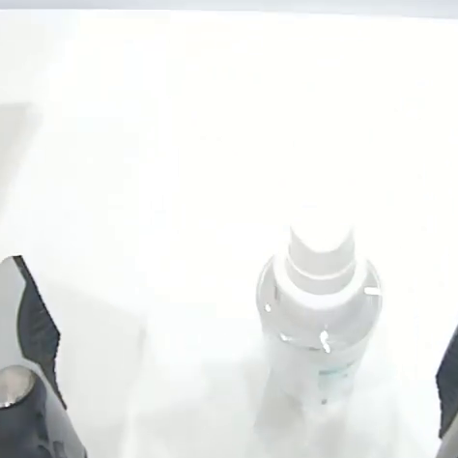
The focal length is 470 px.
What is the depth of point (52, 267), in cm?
26.0
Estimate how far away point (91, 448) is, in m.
0.215
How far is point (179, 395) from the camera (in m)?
0.223
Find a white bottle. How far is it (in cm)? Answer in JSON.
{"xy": [317, 296], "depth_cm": 12.1}
